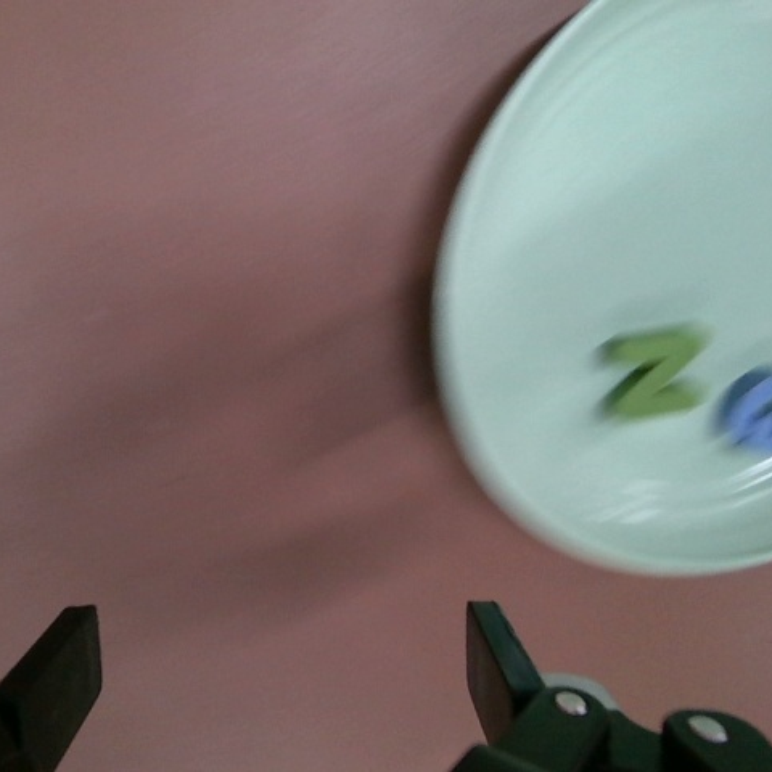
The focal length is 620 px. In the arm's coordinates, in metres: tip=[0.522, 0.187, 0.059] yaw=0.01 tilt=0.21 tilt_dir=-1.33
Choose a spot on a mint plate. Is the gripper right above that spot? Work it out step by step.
Mint plate: pixel (563, 240)
Spot straight below the gripper: (283, 499)
Gap right in the picture ≈ 0.093 m
Gap up in the picture ≈ 0.090 m
Picture right, in the arm's axes = (cos(yaw), sin(yaw)) = (cos(0.01), sin(0.01)) = (1.000, 0.010)
Picture up, in the arm's axes = (-sin(yaw), cos(yaw)) = (-0.010, 1.000)
Move = gap right · picture right + gap up · picture up = 0.093 · (1.000, 0.010) + 0.090 · (-0.010, 1.000) = (0.092, 0.091) m
New position = tip + move = (0.522, 0.187) + (0.092, 0.091) = (0.614, 0.278) m
Length of the move = √(0.092² + 0.091²) = 0.129 m
Lined up (within 0.02 m)? 0.129 ≥ 0.02, so no
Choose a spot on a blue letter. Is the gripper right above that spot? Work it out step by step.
Blue letter: pixel (769, 406)
Spot straight below the gripper: (283, 499)
Gap right in the picture ≈ 0.173 m
Gap up in the picture ≈ 0.031 m
Picture right, in the arm's axes = (cos(yaw), sin(yaw)) = (cos(0.01), sin(0.01)) = (1.000, 0.010)
Picture up, in the arm's axes = (-sin(yaw), cos(yaw)) = (-0.010, 1.000)
Move = gap right · picture right + gap up · picture up = 0.173 · (1.000, 0.010) + 0.031 · (-0.010, 1.000) = (0.173, 0.033) m
New position = tip + move = (0.522, 0.187) + (0.173, 0.033) = (0.695, 0.220) m
Length of the move = √(0.173² + 0.033²) = 0.176 m
Lined up (within 0.02 m)? 0.176 ≥ 0.02, so no
